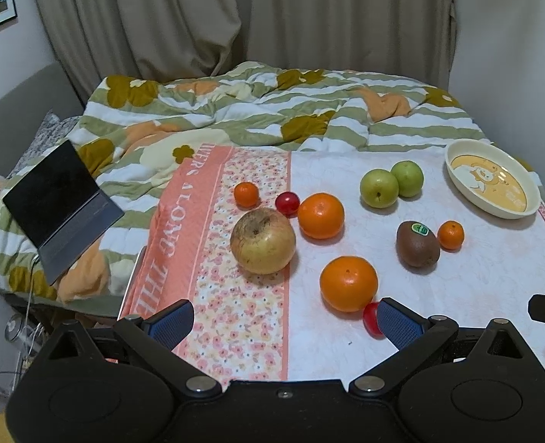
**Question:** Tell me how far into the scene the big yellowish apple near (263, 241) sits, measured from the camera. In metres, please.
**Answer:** 0.288 m.

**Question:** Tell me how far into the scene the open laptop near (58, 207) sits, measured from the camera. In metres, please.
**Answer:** 0.710 m.

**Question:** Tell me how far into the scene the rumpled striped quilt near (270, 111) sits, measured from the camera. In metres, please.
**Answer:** 0.937 m.

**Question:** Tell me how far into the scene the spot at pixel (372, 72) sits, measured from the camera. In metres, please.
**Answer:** 1.379 m.

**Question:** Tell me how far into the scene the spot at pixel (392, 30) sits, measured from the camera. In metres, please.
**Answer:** 1.175 m.

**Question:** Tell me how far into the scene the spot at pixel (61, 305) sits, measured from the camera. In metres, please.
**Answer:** 0.683 m.

